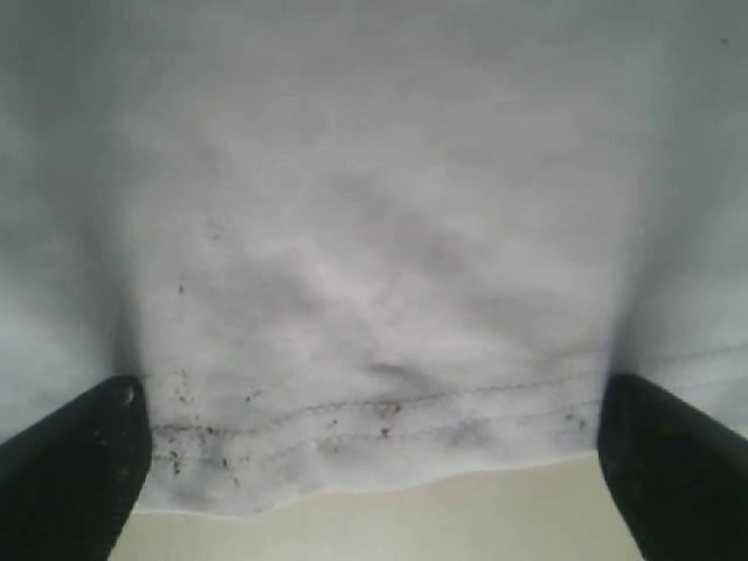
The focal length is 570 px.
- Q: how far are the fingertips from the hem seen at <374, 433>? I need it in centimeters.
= 0.5
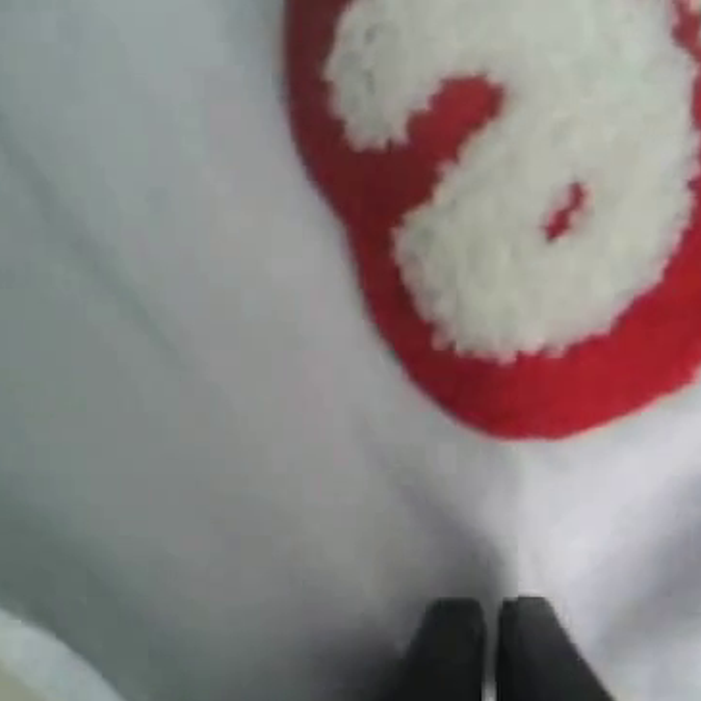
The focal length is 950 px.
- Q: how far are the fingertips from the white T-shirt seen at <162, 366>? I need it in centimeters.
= 5.6
